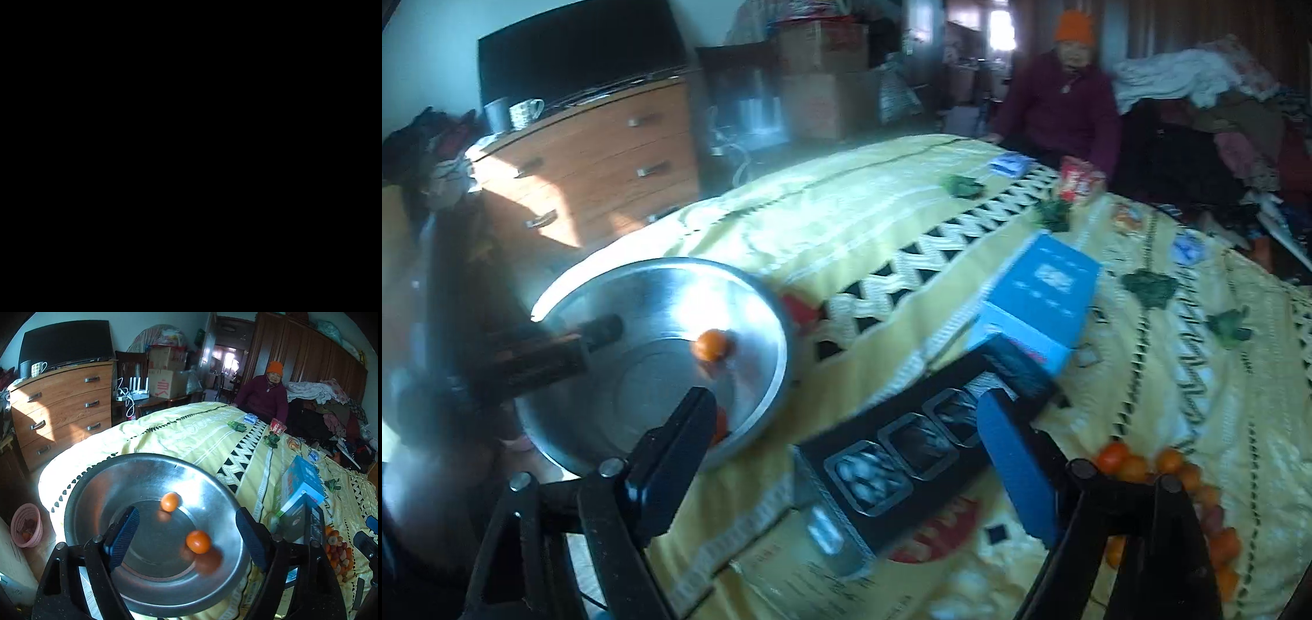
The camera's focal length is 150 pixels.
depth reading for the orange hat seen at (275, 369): 106.8 cm.
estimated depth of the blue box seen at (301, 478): 27.4 cm.
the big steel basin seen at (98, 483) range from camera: 21.4 cm.
